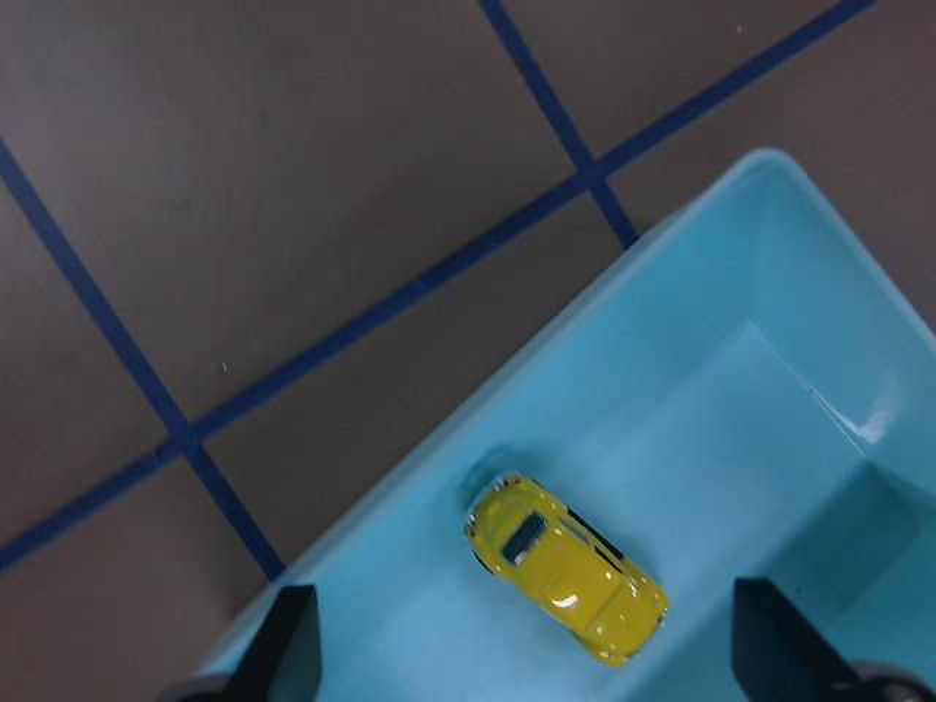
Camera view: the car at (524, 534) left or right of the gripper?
Right

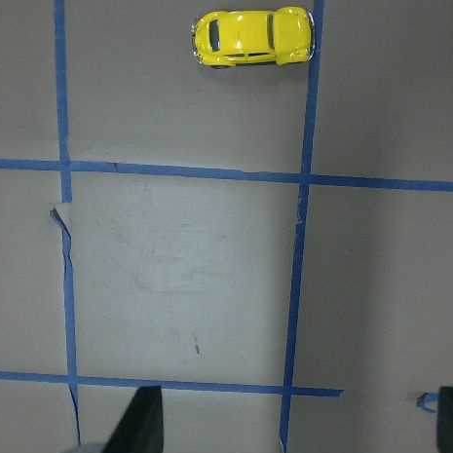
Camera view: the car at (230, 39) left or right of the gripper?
Left

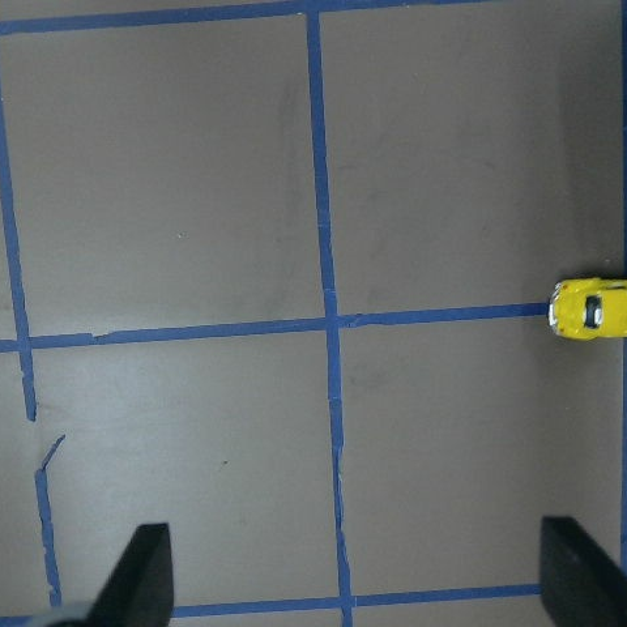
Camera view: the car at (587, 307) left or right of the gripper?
Right

